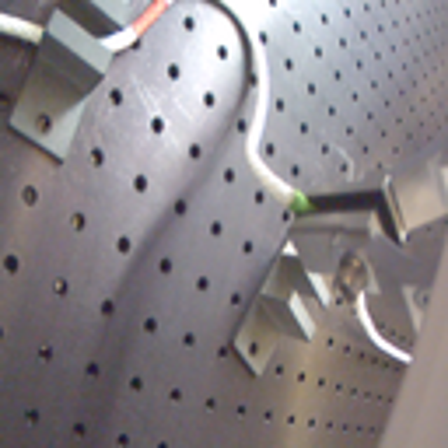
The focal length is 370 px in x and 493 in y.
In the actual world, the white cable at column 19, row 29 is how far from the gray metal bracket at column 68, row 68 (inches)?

1.1 inches

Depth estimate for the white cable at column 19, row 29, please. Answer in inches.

5.4 inches

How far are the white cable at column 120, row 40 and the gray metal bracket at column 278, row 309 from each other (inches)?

5.7 inches

